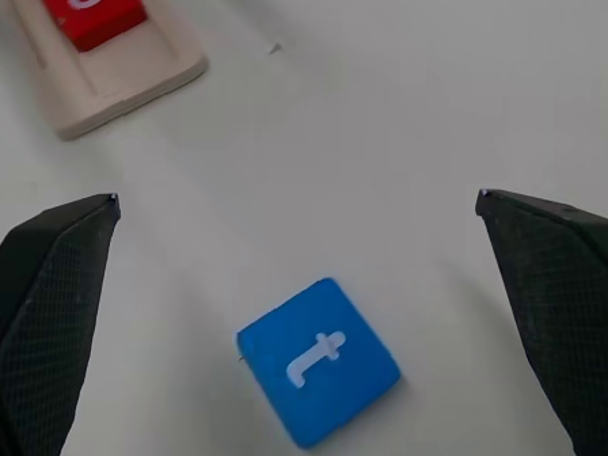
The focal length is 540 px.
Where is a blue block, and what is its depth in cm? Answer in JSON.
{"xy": [322, 364], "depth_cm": 13.6}
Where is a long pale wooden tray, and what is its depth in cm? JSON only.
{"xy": [88, 88], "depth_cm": 20.4}
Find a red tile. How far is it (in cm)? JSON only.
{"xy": [95, 7], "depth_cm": 21.0}
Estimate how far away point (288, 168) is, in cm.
18.7
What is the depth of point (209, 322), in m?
0.16
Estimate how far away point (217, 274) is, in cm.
16.6
